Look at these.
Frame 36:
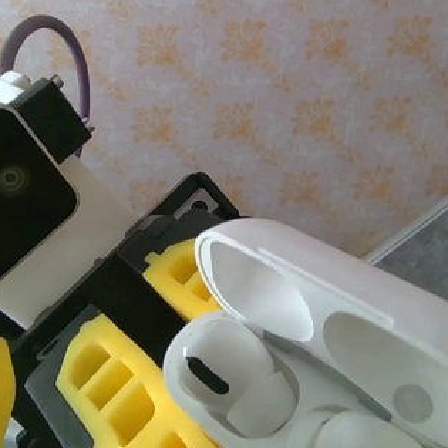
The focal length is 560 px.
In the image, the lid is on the right.
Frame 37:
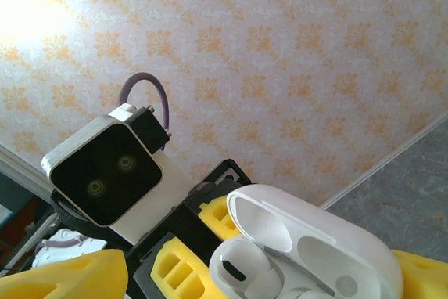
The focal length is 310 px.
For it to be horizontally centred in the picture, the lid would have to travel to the left.
